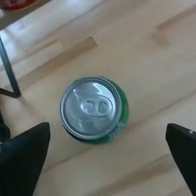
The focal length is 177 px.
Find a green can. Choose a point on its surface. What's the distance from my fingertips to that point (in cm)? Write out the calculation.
Where the fingertips would meet: at (108, 130), depth ≈ 11.0 cm
Green can: at (93, 109), depth ≈ 14.8 cm
Forward = object depth − fingertip depth = 14.8 − 11.0 = 3.8 cm
Right of the fingertips ≈ -0.9 cm
Down from the fingertips ≈ -1.1 cm
Distance = √(forward² + right² + down²) = √(3.8² + (-0.9)² + (-1.1)²) = 4.1 cm
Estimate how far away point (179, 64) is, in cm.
26.1
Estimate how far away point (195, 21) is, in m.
0.269
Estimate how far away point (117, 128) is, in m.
0.146
